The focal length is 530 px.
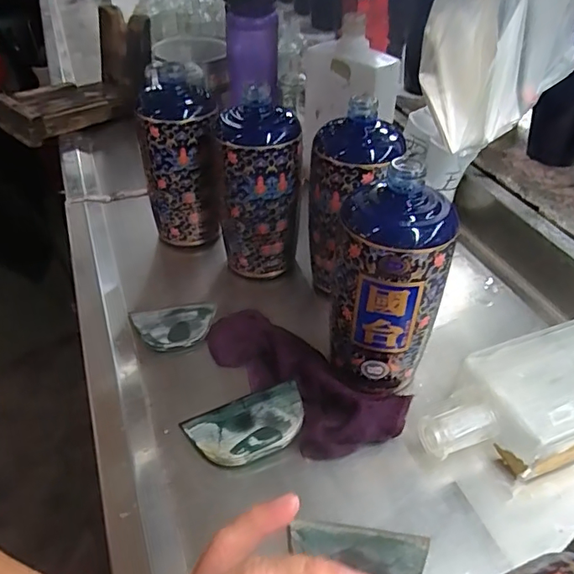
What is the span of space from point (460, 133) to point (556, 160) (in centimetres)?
32.2

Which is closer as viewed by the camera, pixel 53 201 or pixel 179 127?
pixel 179 127

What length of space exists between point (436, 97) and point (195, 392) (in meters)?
0.32

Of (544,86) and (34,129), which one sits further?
(34,129)

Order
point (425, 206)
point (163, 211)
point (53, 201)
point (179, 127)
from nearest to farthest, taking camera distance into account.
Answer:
1. point (425, 206)
2. point (179, 127)
3. point (163, 211)
4. point (53, 201)

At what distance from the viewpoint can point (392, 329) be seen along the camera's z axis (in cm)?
38.3

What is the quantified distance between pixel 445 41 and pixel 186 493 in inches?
15.88

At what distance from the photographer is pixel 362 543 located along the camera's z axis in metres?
0.34

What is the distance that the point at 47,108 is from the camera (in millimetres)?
807

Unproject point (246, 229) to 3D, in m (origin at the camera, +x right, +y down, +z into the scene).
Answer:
(-0.040, -0.056, 0.513)

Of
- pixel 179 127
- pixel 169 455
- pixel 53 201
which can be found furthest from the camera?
pixel 53 201

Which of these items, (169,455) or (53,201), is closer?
(169,455)

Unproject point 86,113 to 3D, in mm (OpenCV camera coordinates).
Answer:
(-310, -268, 816)

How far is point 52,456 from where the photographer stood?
106.1 centimetres

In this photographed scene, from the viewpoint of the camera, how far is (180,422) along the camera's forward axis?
1.374ft

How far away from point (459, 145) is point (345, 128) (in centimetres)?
10.0

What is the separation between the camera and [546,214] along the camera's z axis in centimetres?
59.6

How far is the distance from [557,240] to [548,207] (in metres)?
0.07

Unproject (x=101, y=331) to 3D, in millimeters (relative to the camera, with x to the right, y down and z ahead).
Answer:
(-265, 63, 753)

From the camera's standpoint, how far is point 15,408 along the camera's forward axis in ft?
3.66

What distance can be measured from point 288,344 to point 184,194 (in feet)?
0.67

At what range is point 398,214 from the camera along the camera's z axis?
0.36 meters

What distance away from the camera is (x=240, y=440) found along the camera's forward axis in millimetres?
392
